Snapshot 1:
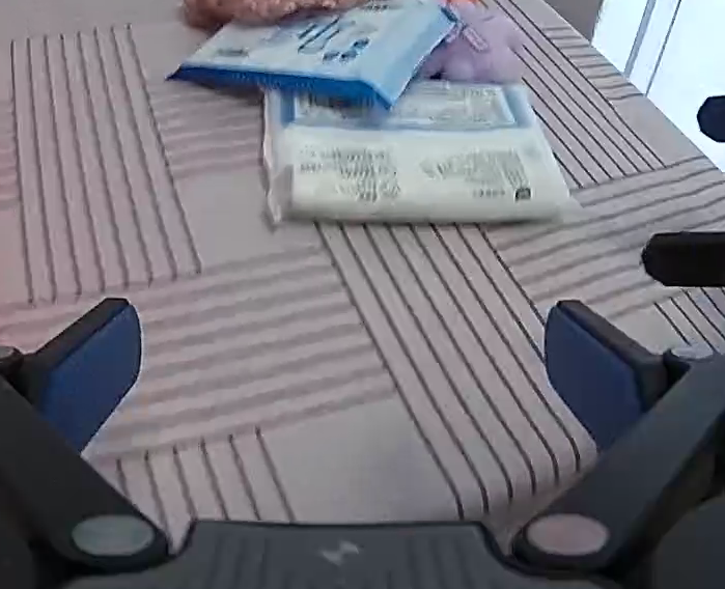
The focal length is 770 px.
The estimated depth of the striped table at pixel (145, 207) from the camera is 13 inches.
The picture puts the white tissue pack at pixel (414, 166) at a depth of 13 inches.
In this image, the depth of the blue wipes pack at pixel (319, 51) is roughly 14 inches.
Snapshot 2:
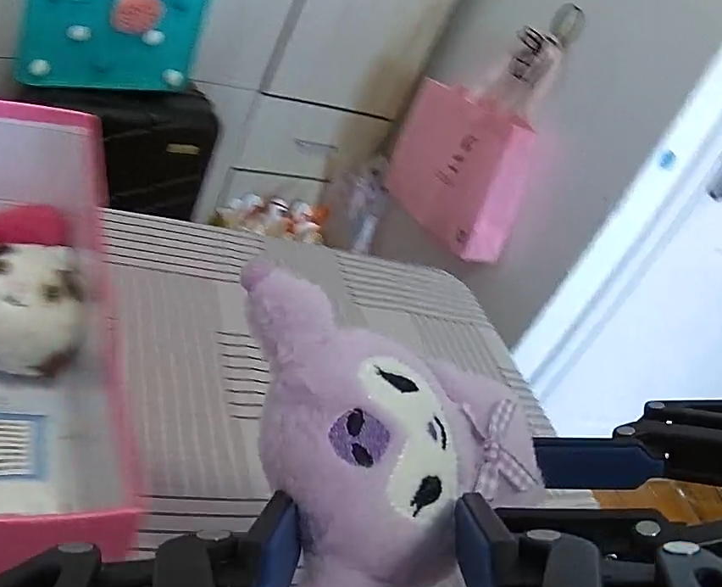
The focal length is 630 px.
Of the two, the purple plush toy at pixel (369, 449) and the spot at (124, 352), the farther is the spot at (124, 352).
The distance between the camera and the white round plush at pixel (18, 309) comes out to 11 inches.
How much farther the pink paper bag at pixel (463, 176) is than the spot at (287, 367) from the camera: 38 inches.
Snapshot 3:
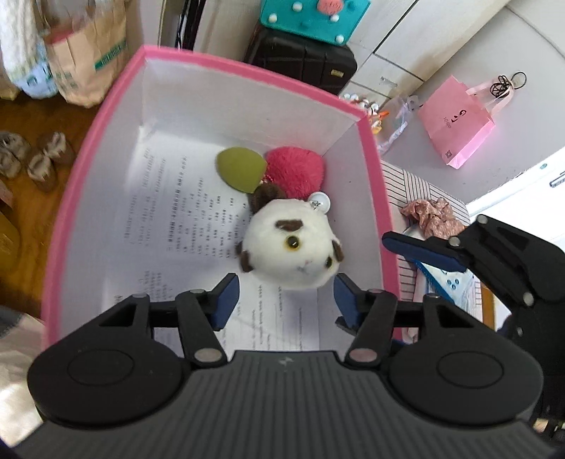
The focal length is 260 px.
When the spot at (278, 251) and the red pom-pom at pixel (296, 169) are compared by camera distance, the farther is the red pom-pom at pixel (296, 169).
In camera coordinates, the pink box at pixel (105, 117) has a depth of 5 inches.
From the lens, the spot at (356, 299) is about 4 inches away.
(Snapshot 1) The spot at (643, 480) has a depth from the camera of 3 inches.
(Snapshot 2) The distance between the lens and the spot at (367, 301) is 21 inches.
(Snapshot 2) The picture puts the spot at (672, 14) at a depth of 33 inches.
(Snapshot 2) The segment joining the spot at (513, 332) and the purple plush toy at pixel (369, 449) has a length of 38 inches.
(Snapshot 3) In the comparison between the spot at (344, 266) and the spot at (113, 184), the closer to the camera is the spot at (113, 184).
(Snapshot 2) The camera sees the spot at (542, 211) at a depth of 41 inches.
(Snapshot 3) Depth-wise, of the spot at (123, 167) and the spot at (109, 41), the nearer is the spot at (123, 167).
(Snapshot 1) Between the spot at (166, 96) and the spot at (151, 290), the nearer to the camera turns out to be the spot at (151, 290).
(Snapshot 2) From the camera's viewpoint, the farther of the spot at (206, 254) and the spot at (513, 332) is the spot at (513, 332).
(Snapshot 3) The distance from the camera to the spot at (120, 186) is 8 inches.
